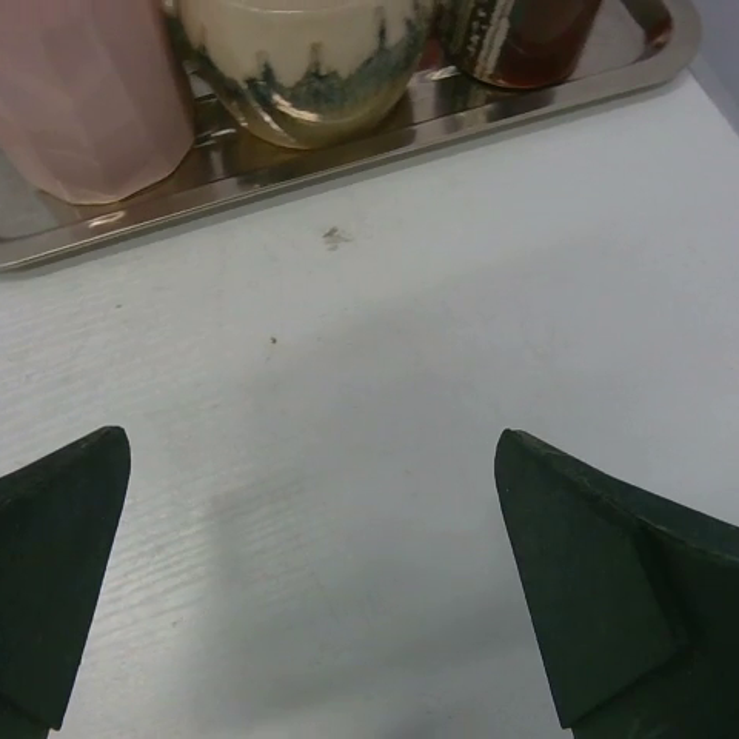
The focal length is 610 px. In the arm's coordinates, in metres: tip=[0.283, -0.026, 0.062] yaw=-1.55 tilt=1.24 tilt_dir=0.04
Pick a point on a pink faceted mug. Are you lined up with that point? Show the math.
Pink faceted mug: pixel (59, 93)
Where the gripper would land, going straight down: (323, 489)
Error right in the image ≈ -0.087 m
Error up in the image ≈ 0.122 m
Image right, in the arm's axes = (cos(yaw), sin(yaw)) = (cos(-1.55), sin(-1.55)) = (0.021, -1.000)
Image up, in the arm's axes = (-sin(yaw), cos(yaw)) = (1.000, 0.021)
Move = error right × image right + error up × image up = -0.087 × (0.021, -1.000) + 0.122 × (1.000, 0.021) = (0.120, 0.090) m
New position = tip + move = (0.283, -0.026) + (0.120, 0.090) = (0.403, 0.064) m
Distance to move = √(0.120² + 0.090²) = 0.150 m
Lined up (within 0.02 m)? 0.150 ≥ 0.02, so no
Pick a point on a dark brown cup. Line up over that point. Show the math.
Dark brown cup: pixel (521, 39)
Where the gripper would land, going straight down: (323, 489)
Error right in the image ≈ 0.082 m
Error up in the image ≈ 0.181 m
Image right, in the arm's axes = (cos(yaw), sin(yaw)) = (cos(-1.55), sin(-1.55)) = (0.021, -1.000)
Image up, in the arm's axes = (-sin(yaw), cos(yaw)) = (1.000, 0.021)
Move = error right × image right + error up × image up = 0.082 × (0.021, -1.000) + 0.181 × (1.000, 0.021) = (0.183, -0.078) m
New position = tip + move = (0.283, -0.026) + (0.183, -0.078) = (0.466, -0.104) m
Distance to move = √(0.183² + (-0.078)²) = 0.199 m
Already lined up (within 0.02 m)? 0.199 ≥ 0.02, so no
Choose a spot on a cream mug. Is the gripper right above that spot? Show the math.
Cream mug: pixel (297, 70)
Where the gripper would land, going straight down: (323, 489)
Error right in the image ≈ -0.008 m
Error up in the image ≈ 0.138 m
Image right, in the arm's axes = (cos(yaw), sin(yaw)) = (cos(-1.55), sin(-1.55)) = (0.021, -1.000)
Image up, in the arm's axes = (-sin(yaw), cos(yaw)) = (1.000, 0.021)
Move = error right × image right + error up × image up = -0.008 × (0.021, -1.000) + 0.138 × (1.000, 0.021) = (0.138, 0.011) m
New position = tip + move = (0.283, -0.026) + (0.138, 0.011) = (0.421, -0.015) m
Distance to move = √(0.138² + 0.011²) = 0.138 m
Lined up (within 0.02 m)? 0.138 ≥ 0.02, so no
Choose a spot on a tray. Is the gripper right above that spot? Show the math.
Tray: pixel (297, 167)
Where the gripper would land, going straight down: (323, 489)
Error right in the image ≈ -0.011 m
Error up in the image ≈ 0.131 m
Image right, in the arm's axes = (cos(yaw), sin(yaw)) = (cos(-1.55), sin(-1.55)) = (0.021, -1.000)
Image up, in the arm's axes = (-sin(yaw), cos(yaw)) = (1.000, 0.021)
Move = error right × image right + error up × image up = -0.011 × (0.021, -1.000) + 0.131 × (1.000, 0.021) = (0.131, 0.014) m
New position = tip + move = (0.283, -0.026) + (0.131, 0.014) = (0.414, -0.012) m
Distance to move = √(0.131² + 0.014²) = 0.132 m
Lined up (within 0.02 m)? 0.132 ≥ 0.02, so no
